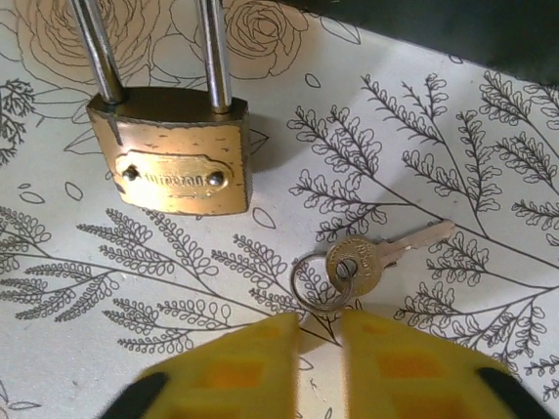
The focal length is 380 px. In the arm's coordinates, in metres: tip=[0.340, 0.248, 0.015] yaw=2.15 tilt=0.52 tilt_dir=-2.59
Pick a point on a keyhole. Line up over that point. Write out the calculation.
Keyhole: at (346, 268)
Going straight down, the gripper lands at: (320, 327)
Offset right in the picture: about 0.007 m
Offset up in the picture: about 0.014 m
Picture right, in the arm's axes = (cos(yaw), sin(yaw)) = (cos(2.15), sin(2.15)) = (-0.547, 0.837)
Picture up, in the arm's axes = (-sin(yaw), cos(yaw)) = (-0.837, -0.547)
Move = offset right * picture right + offset up * picture up = 0.007 * (-0.547, 0.837) + 0.014 * (-0.837, -0.547) = (-0.016, -0.002) m
Goal = tip + move = (0.340, 0.248) + (-0.016, -0.002) = (0.324, 0.246) m
Length of the move = sqrt((-0.016)^2 + (-0.002)^2) = 0.016 m
Lined up to begin with (within 0.02 m)? 0.016 < 0.02, so yes
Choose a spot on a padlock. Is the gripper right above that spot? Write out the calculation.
Padlock: at (174, 145)
Going straight down, the gripper lands at: (320, 327)
Offset right in the picture: about -0.028 m
Offset up in the picture: about 0.041 m
Picture right, in the arm's axes = (cos(yaw), sin(yaw)) = (cos(2.15), sin(2.15)) = (-0.547, 0.837)
Picture up, in the arm's axes = (-sin(yaw), cos(yaw)) = (-0.837, -0.547)
Move = offset right * picture right + offset up * picture up = -0.028 * (-0.547, 0.837) + 0.041 * (-0.837, -0.547) = (-0.019, -0.046) m
Goal = tip + move = (0.340, 0.248) + (-0.019, -0.046) = (0.321, 0.202) m
Length of the move = sqrt((-0.019)^2 + (-0.046)^2) = 0.050 m
Lined up (within 0.02 m)? 0.050 >= 0.02, so no
